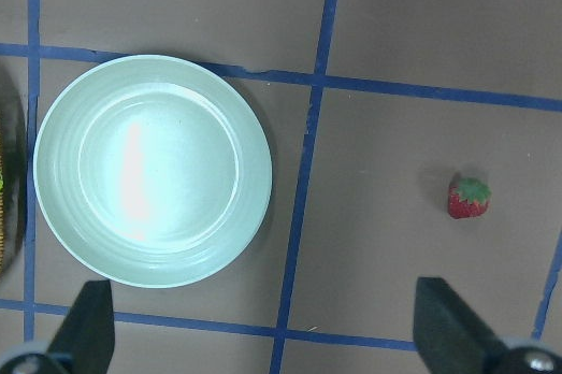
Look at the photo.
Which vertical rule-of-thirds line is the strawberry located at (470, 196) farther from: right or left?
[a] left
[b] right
[a]
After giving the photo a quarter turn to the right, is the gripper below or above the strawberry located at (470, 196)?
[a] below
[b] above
[b]
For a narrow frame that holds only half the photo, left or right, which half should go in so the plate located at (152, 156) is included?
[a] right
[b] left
[b]
